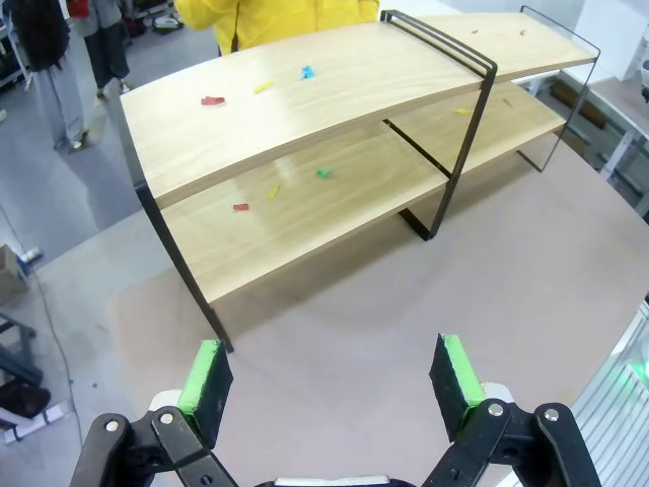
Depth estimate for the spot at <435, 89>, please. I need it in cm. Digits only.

36.5

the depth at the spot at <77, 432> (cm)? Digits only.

114.9

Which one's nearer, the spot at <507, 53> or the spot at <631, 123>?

spot at <507, 53>

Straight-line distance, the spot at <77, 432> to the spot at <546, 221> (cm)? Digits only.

178.4

